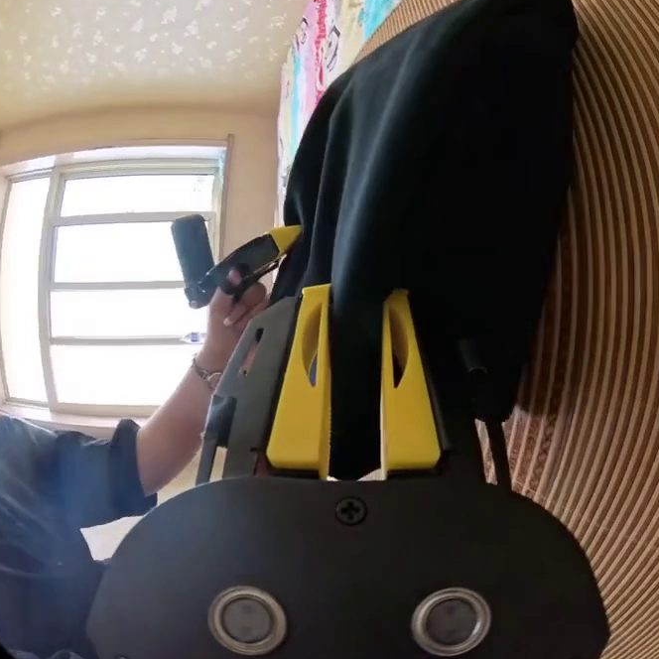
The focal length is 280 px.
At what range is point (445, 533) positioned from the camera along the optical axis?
1.68 inches

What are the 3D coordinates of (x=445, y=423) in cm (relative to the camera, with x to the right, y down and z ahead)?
(3.0, 2.5, 6.8)

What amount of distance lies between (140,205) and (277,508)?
2001 millimetres

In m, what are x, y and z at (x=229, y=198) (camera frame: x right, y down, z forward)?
(-0.592, -0.738, 1.449)

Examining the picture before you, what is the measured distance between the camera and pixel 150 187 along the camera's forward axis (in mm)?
1424

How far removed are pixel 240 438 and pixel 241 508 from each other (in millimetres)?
21

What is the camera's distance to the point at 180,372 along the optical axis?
1.754 m

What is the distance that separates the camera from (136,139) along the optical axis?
1163 millimetres

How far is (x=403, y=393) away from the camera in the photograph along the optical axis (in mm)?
76

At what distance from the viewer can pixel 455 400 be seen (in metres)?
0.073

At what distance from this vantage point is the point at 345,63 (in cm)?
37.3

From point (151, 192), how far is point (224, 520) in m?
1.993

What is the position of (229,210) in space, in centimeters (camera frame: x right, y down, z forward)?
(-58.9, -66.9, 146.6)

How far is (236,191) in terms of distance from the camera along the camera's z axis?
1449 millimetres

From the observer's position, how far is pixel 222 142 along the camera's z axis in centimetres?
134.0

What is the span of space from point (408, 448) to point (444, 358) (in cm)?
3.2

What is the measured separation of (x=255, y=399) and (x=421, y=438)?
4.6 cm

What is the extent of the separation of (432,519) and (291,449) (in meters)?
0.036
